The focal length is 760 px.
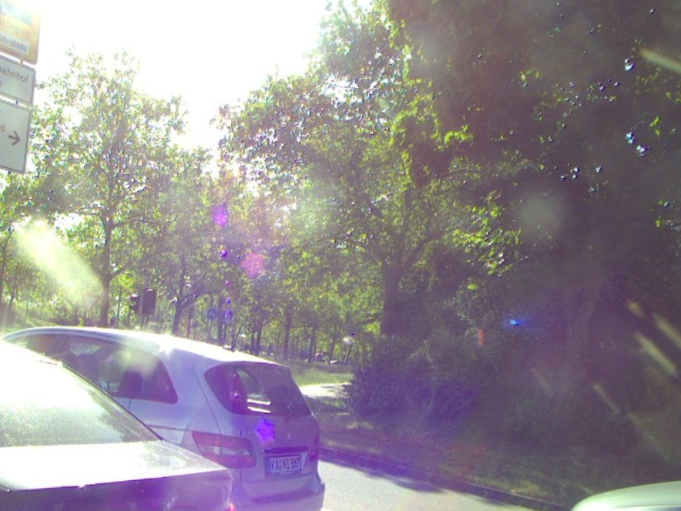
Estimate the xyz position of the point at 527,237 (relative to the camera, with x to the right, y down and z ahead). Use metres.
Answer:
(3.26, -0.26, 14.30)

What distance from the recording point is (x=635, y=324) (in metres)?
18.0

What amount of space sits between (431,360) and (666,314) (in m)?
4.88

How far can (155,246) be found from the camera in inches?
1267

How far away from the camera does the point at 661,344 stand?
15906mm

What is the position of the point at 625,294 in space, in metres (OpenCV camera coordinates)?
(5.70, 0.81, 16.47)

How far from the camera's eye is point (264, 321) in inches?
1198

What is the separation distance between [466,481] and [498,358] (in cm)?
503

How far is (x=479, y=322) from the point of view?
20238mm

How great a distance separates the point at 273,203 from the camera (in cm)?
3006

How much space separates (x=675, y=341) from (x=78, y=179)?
1164 inches

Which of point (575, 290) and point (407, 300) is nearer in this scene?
point (575, 290)

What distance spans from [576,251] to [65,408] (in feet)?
42.7

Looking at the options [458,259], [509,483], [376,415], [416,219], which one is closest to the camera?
[509,483]

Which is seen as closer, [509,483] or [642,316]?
[509,483]

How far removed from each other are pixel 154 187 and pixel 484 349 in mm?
20278

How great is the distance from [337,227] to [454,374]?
45.2 ft

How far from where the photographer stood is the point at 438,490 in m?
11.3

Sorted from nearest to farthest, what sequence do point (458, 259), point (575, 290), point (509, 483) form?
point (509, 483) → point (575, 290) → point (458, 259)

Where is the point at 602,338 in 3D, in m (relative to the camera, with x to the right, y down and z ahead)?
(5.46, 1.75, 16.93)

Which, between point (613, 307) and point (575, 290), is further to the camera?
point (613, 307)

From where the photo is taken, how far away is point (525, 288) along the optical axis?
1340 centimetres

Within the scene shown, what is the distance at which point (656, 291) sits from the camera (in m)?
16.5
